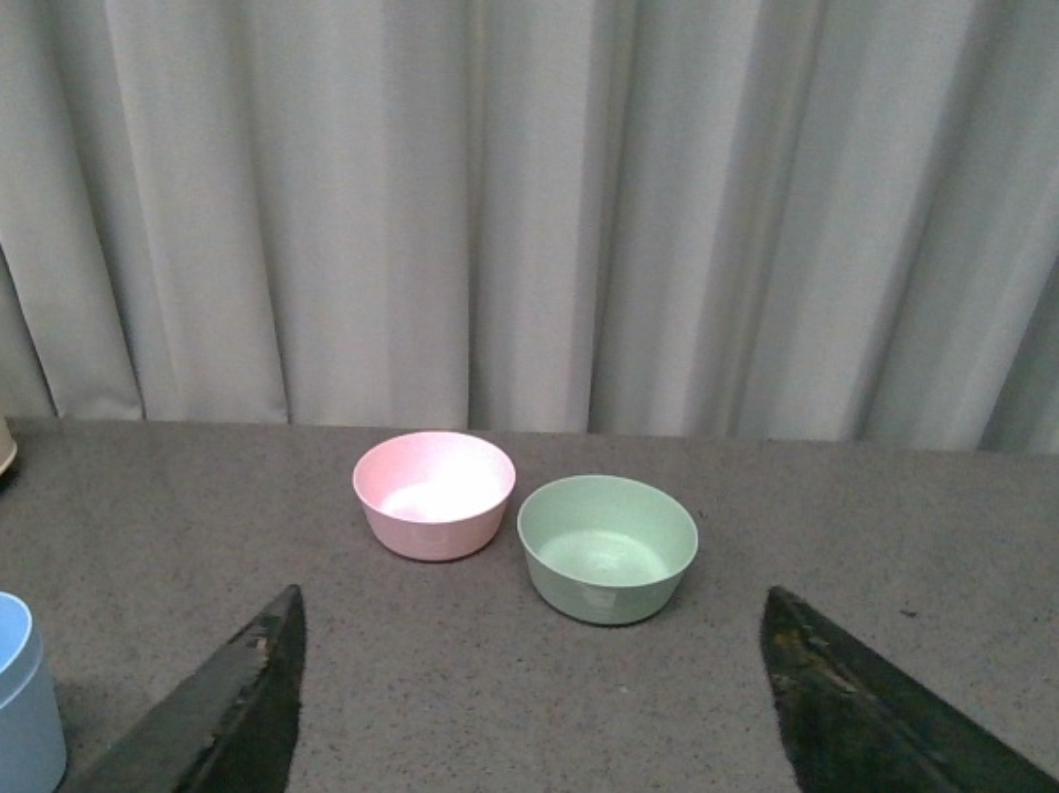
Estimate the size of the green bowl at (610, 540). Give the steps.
True size ≈ 11.5 cm
Edges: (525, 550), (696, 550)
Size in pixels = 696 − 525 = 171 px
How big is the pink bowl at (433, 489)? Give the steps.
True size ≈ 11.2 cm
Edges: (358, 497), (506, 497)
Size in pixels = 506 − 358 = 148 px
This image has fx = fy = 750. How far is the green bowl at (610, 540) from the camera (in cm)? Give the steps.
Depth = focal length × true size / size in pixels = 750 × 11.5 / 171 = 50.4 cm
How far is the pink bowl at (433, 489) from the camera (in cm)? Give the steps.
Depth = focal length × true size / size in pixels = 750 × 11.2 / 148 = 56.8 cm
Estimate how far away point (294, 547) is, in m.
0.556
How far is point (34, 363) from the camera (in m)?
0.695
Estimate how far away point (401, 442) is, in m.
0.598
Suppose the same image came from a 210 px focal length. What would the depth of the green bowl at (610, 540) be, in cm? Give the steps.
Depth = focal length × true size / size in pixels = 210 × 11.5 / 171 = 14.1 cm
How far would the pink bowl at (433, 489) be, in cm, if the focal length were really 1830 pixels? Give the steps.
Depth = focal length × true size / size in pixels = 1830 × 11.2 / 148 = 138.5 cm
